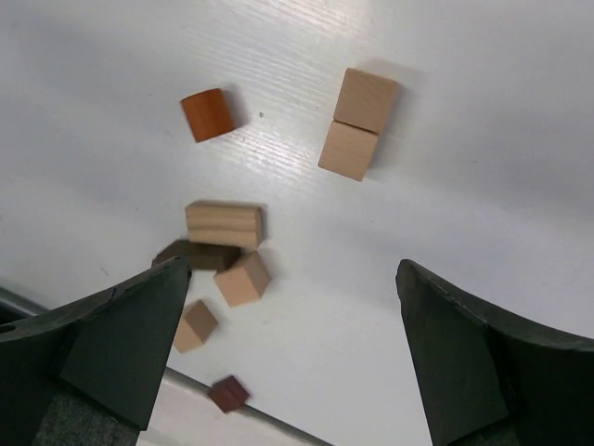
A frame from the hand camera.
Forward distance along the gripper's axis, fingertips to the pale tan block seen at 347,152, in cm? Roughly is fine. 9 cm
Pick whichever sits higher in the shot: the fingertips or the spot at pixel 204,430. the fingertips
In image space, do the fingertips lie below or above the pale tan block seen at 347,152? below
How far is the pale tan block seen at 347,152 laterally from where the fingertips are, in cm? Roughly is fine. right by 3 cm
